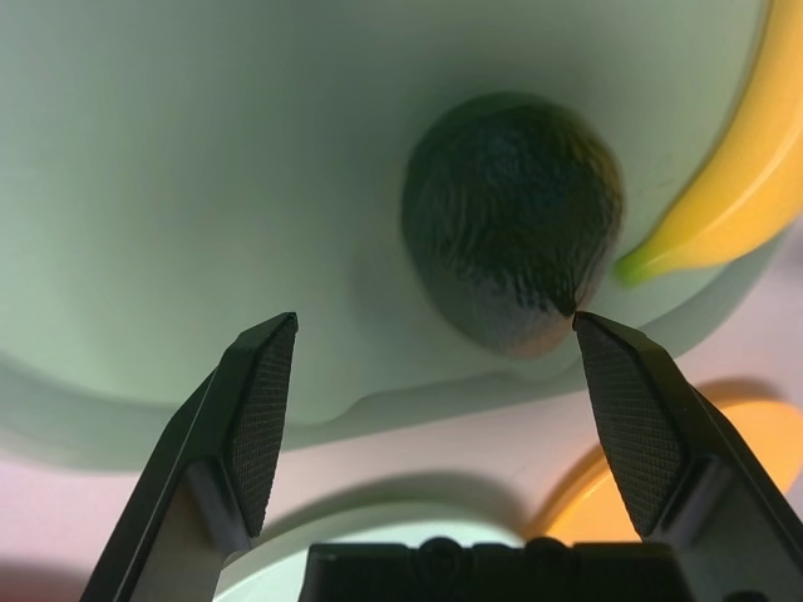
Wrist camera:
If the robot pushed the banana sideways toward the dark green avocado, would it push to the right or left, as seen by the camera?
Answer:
Left
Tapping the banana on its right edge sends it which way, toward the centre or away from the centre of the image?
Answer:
Toward the centre
